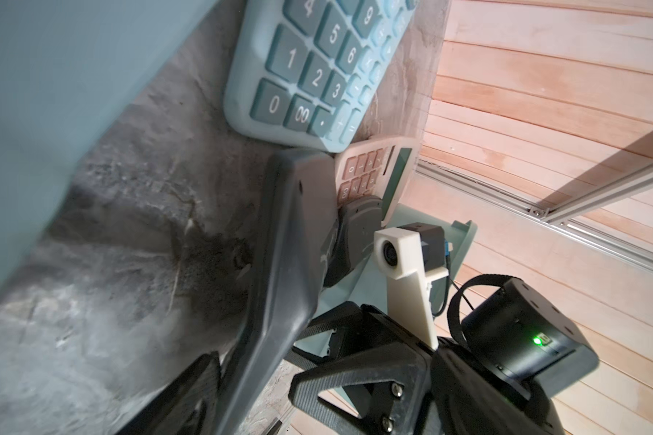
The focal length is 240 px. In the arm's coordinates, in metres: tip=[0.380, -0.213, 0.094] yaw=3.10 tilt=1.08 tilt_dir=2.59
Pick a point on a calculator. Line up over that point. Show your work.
Calculator: at (316, 49)
Spot straight below the gripper: (193, 264)
Offset right in the picture ≈ 0.081 m
Offset up in the picture ≈ 0.067 m
Picture right, in the arm's axes = (cos(yaw), sin(yaw)) = (cos(3.10), sin(3.10)) = (-0.999, 0.042)
Picture up, in the arm's axes = (-sin(yaw), cos(yaw)) = (-0.042, -0.999)
Move = offset right × picture right + offset up × picture up = 0.081 × (-0.999, 0.042) + 0.067 × (-0.042, -0.999) = (-0.084, -0.064) m
Goal = tip + move = (0.380, -0.213) + (-0.084, -0.064) = (0.296, -0.277) m
Distance to move = √((-0.084)² + (-0.064)²) = 0.106 m
Lined up before the move (within 0.02 m)? 0.106 ≥ 0.02, so no
